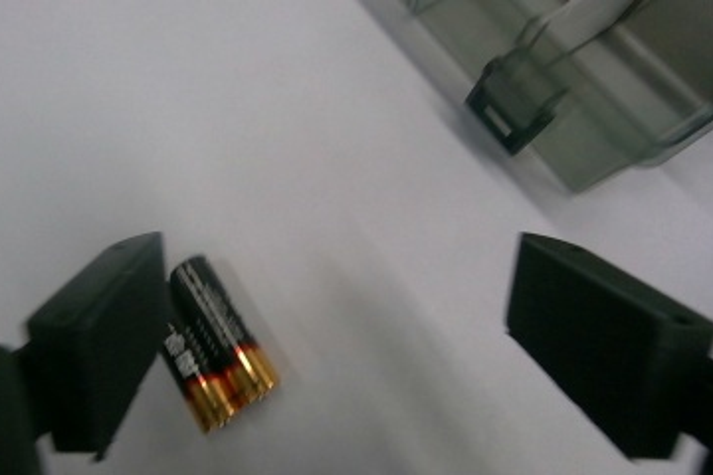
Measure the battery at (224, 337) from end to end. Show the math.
Physical size ≈ 4.8 cm
Opposite edges: (181, 265), (260, 395)
Apparent size = √((260 - 181)² + (395 - 265)²) = 152 px
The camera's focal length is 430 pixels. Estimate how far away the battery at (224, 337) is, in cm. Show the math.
Distance from the camera = focal length × physical size / apparent size = 430 × 4.8 / 152 = 13.6 cm
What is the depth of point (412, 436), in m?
0.136
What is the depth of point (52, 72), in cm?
17.9
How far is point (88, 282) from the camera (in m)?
0.073
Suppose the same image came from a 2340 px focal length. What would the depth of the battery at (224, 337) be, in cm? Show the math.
Distance from the camera = focal length × physical size / apparent size = 2340 × 4.8 / 152 = 73.9 cm
